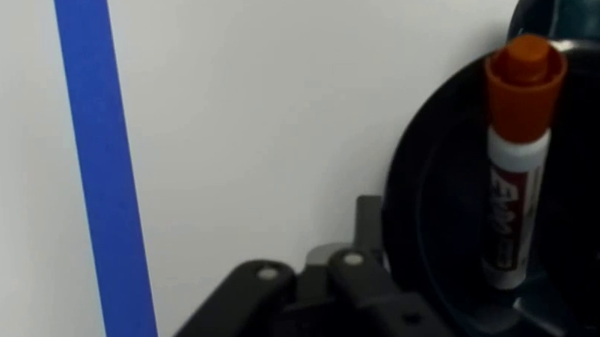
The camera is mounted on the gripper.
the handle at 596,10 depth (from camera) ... 155 millimeters.
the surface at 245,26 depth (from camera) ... 245 millimeters.
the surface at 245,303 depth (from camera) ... 108 millimeters.
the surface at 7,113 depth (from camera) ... 263 millimeters.
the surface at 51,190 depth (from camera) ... 261 millimeters.
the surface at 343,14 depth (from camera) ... 239 millimeters.
